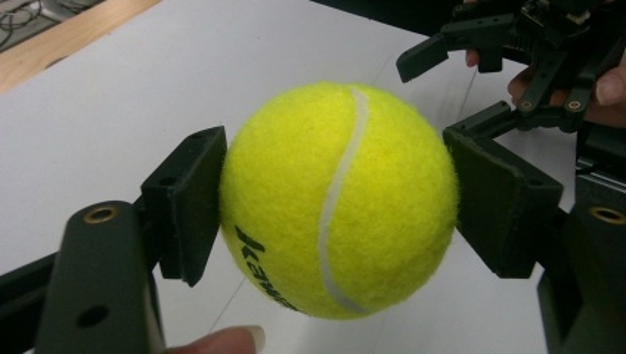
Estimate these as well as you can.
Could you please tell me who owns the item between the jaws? Sorry, the photo can't show that.
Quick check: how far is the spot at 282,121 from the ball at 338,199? Around 2.5 centimetres.
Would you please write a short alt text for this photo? Yellow tennis ball held between black gripper jaws.
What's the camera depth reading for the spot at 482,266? Around 23.0 centimetres.
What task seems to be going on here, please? Gripping an object with a gripper.
